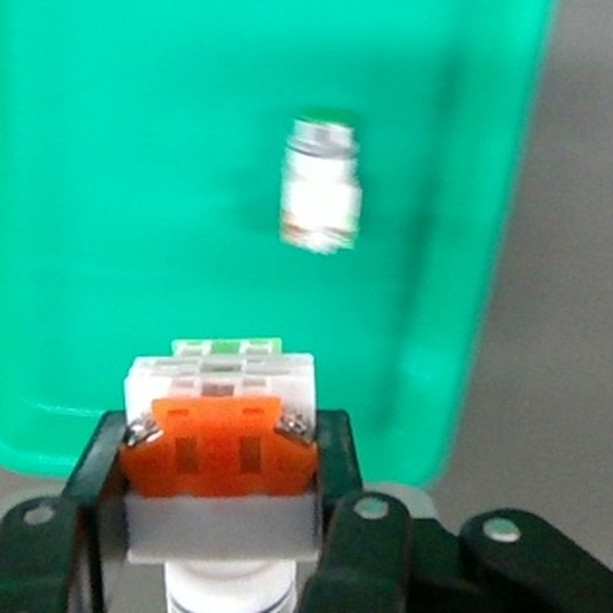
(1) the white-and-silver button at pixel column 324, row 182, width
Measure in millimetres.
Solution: My estimate is 35 mm.
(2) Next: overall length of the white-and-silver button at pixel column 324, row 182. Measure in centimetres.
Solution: About 6.1 cm, I think.
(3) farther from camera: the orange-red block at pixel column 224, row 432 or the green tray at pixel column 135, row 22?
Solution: My answer is the green tray.
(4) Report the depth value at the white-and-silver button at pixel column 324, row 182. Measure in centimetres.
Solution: The white-and-silver button at pixel column 324, row 182 sits about 34.0 cm away.
